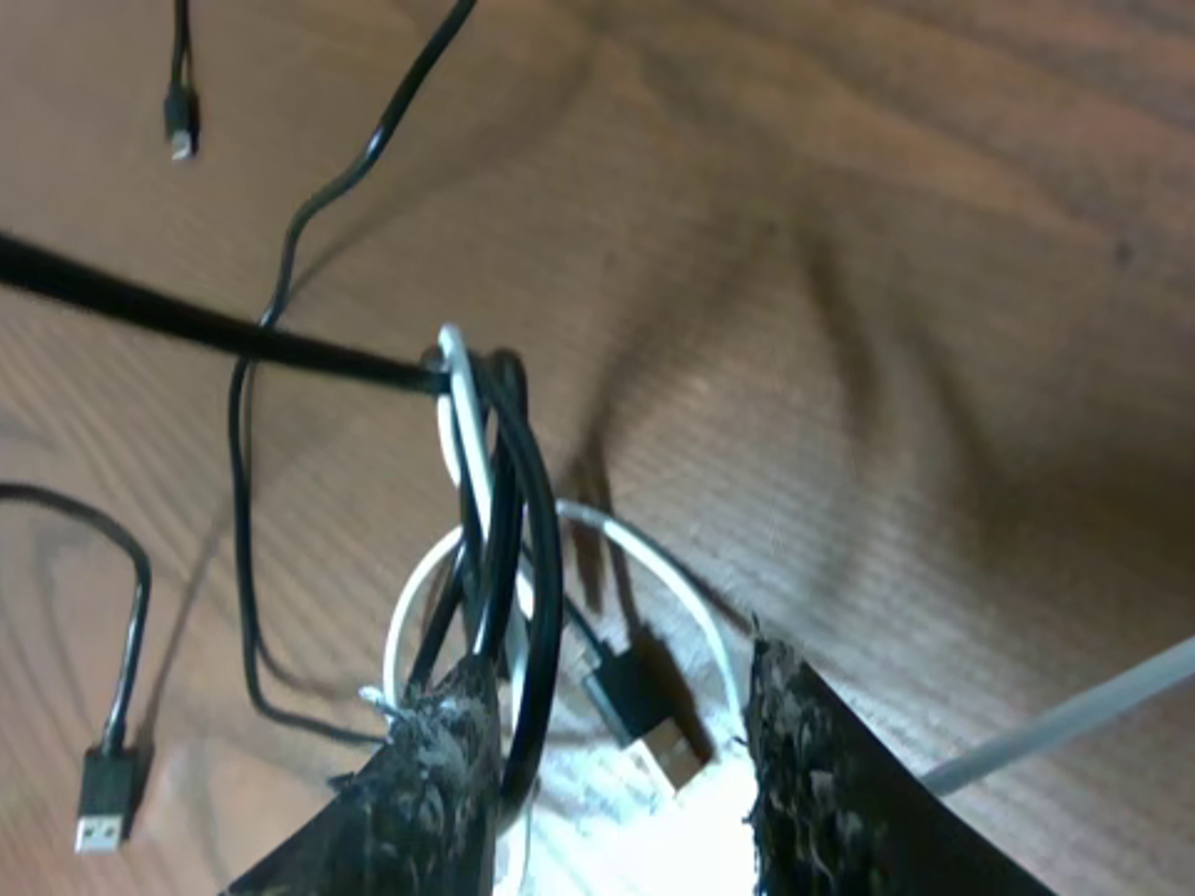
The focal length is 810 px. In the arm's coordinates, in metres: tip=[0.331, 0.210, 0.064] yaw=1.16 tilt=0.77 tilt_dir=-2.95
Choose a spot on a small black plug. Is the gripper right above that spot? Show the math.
Small black plug: at (180, 108)
Going straight down, the gripper lands at: (783, 685)
Error right in the image ≈ -0.204 m
Error up in the image ≈ 0.182 m
Image right, in the arm's axes = (cos(yaw), sin(yaw)) = (cos(1.16), sin(1.16)) = (0.399, 0.917)
Image up, in the arm's axes = (-sin(yaw), cos(yaw)) = (-0.917, 0.399)
Move = error right * image right + error up * image up = -0.204 * (0.399, 0.917) + 0.182 * (-0.917, 0.399) = (-0.248, -0.114) m
Target = tip + move = (0.331, 0.210) + (-0.248, -0.114) = (0.083, 0.096) m
Distance to move = sqrt((-0.248)^2 + (-0.114)^2) = 0.273 m
Lined up (within 0.02 m)? 0.273 >= 0.02, so no
